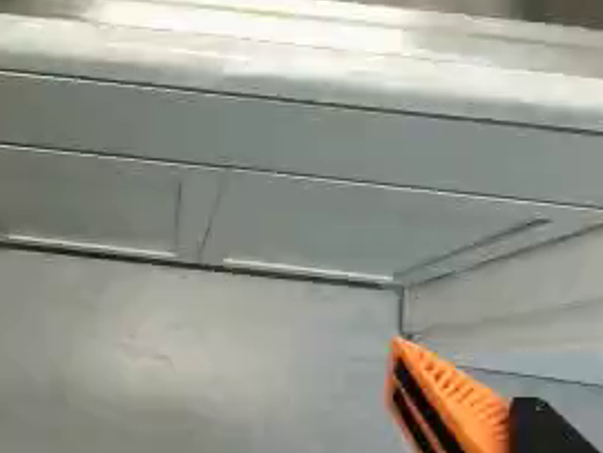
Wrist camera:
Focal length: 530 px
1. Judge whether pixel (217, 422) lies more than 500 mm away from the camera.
yes
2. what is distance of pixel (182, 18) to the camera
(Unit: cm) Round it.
40 cm
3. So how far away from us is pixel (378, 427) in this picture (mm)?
1234 mm
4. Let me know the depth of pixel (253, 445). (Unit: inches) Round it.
45 in
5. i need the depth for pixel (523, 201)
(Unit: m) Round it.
0.67 m
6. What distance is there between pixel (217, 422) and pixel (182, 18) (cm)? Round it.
96 cm
